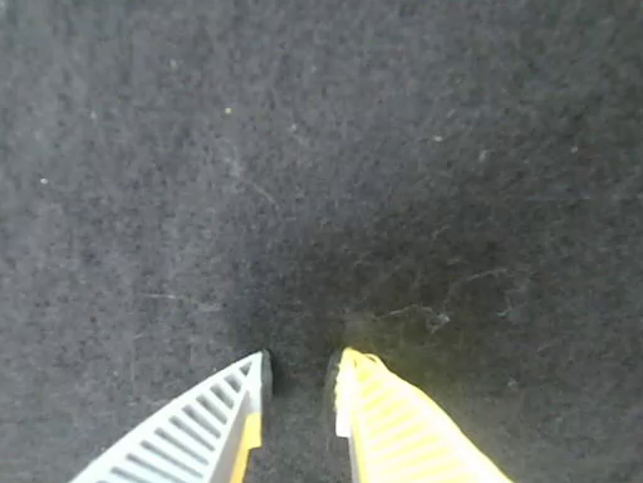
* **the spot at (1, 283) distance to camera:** 13cm
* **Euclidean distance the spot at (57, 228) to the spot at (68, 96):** 3cm
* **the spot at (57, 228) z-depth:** 12cm
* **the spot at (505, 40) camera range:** 11cm
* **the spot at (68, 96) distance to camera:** 11cm
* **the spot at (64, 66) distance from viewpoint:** 11cm
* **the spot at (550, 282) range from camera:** 13cm
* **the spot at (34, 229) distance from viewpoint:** 12cm
